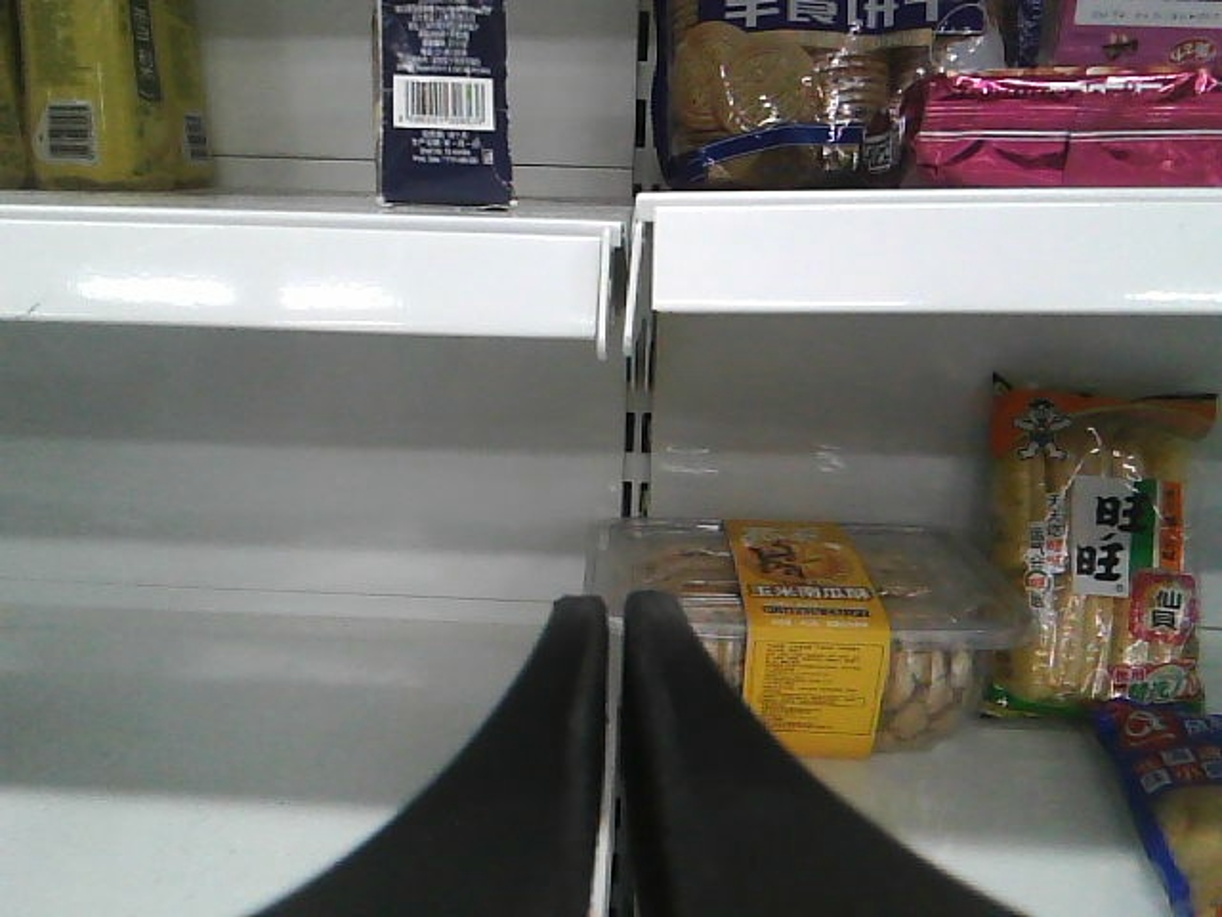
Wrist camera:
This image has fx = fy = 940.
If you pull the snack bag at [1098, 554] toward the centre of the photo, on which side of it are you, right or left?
left

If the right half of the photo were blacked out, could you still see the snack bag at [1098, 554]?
no

